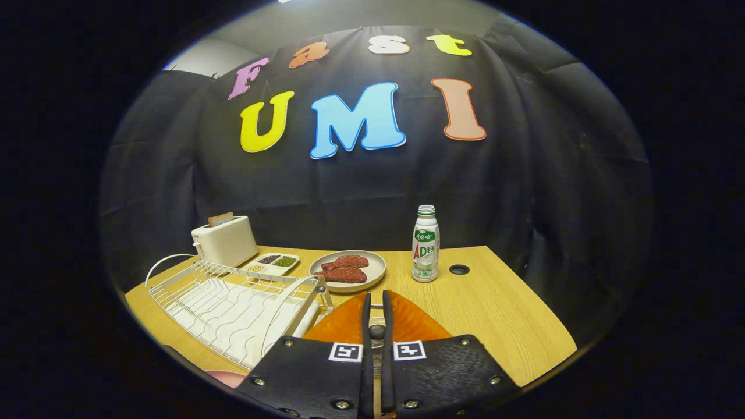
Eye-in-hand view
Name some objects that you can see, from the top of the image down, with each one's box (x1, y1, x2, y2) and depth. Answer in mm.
blue letter: [310, 82, 406, 159]; 539 mm
yellow letter: [240, 91, 295, 153]; 637 mm
white plastic bottle: [411, 205, 440, 282]; 380 mm
white toaster: [191, 216, 258, 267]; 472 mm
white round plate: [309, 250, 386, 293]; 479 mm

